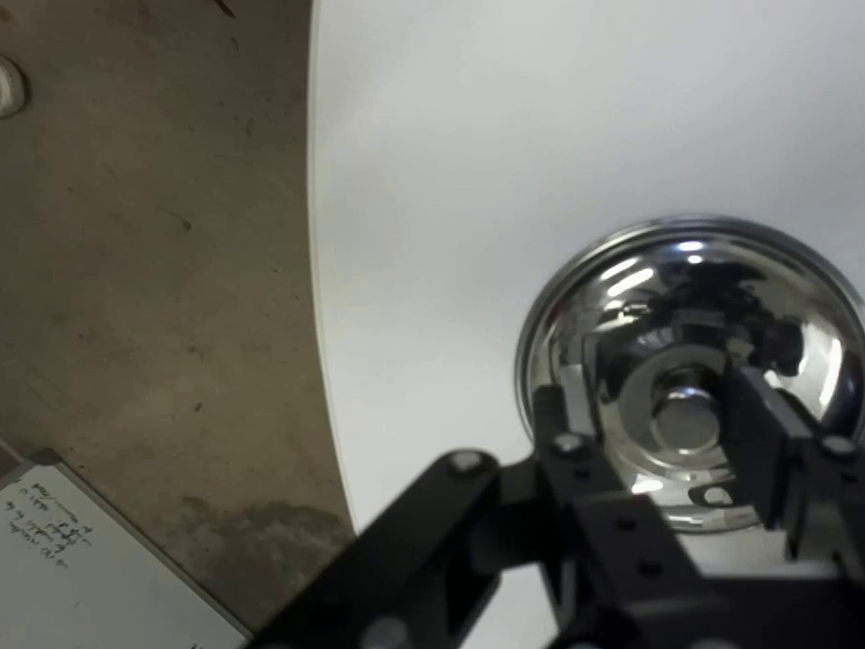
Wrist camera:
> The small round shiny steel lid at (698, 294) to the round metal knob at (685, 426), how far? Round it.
approx. 3 cm
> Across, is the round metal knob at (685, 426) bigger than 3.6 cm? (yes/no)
no
